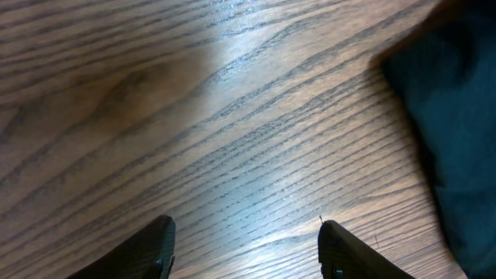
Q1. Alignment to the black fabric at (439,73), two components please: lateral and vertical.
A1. right: 4.3 inches and up: 1.7 inches

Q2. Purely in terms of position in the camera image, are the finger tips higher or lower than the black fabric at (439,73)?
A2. lower

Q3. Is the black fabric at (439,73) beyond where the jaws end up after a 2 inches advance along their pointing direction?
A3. yes

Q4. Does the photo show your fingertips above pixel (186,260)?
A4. yes

